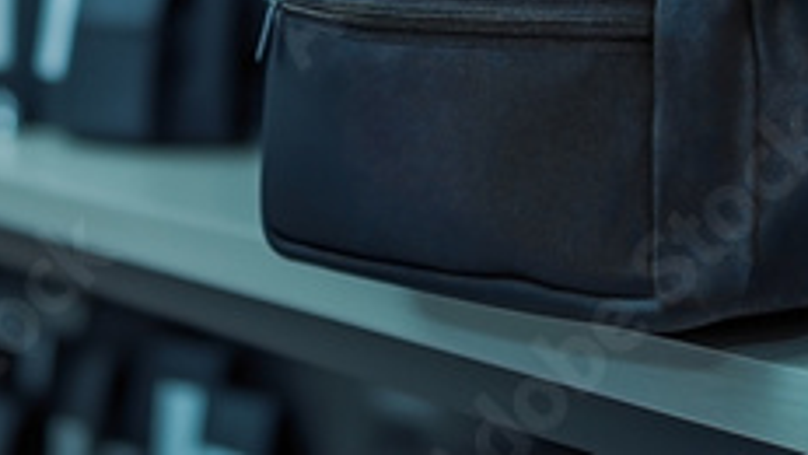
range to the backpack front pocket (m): 1.3
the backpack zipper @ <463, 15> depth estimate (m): 1.3
